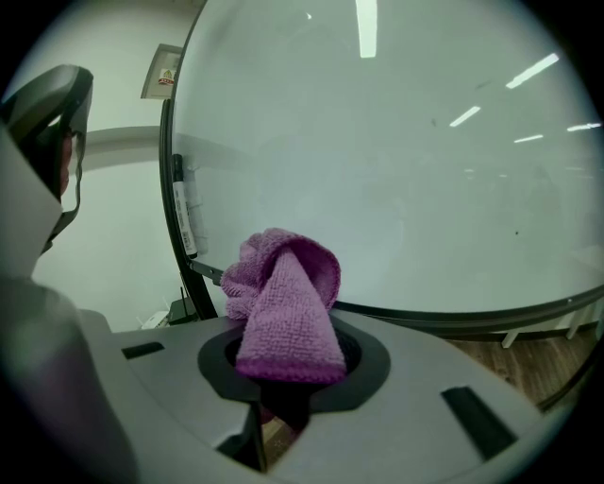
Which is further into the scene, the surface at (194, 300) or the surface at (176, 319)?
the surface at (176, 319)
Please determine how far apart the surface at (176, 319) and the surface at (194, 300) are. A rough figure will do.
approx. 0.62 metres
